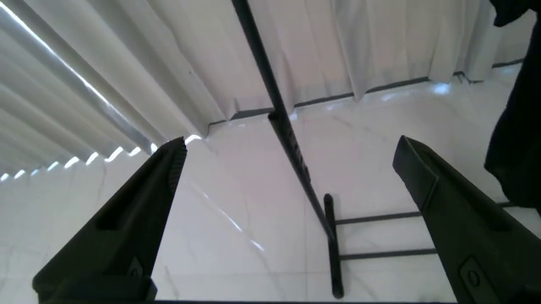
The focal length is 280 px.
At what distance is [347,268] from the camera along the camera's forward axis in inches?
39.35

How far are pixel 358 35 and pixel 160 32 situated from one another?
901mm

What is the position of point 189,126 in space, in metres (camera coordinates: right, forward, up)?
(-0.463, 1.609, 0.160)

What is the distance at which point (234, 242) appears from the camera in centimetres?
120.1

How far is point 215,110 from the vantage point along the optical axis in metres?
1.628

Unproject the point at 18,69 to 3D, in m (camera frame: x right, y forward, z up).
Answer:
(-1.230, 1.330, 0.413)

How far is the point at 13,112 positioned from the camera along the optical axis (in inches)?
63.13

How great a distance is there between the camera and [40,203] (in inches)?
71.82

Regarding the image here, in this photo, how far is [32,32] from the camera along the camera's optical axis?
116.9 centimetres

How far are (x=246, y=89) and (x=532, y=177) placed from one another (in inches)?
48.13

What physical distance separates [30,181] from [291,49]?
2112 millimetres

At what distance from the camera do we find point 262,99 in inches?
61.28

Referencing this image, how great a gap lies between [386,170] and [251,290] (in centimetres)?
74.8

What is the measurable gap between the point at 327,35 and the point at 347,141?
0.503 m

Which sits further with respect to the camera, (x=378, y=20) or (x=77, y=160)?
(x=77, y=160)

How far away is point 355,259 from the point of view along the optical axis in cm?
100.7

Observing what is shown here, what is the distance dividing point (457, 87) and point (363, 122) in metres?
0.466

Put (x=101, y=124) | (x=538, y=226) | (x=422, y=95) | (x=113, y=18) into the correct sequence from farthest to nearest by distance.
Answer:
(x=101, y=124)
(x=422, y=95)
(x=113, y=18)
(x=538, y=226)

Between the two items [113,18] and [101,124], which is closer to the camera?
[113,18]

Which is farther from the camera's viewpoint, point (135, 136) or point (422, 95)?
point (135, 136)

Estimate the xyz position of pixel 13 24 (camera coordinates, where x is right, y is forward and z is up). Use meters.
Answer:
(-1.061, 1.127, 0.539)

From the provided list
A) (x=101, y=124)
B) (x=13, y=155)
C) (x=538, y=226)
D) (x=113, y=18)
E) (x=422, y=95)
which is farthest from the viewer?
(x=13, y=155)

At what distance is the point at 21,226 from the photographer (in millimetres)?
1750
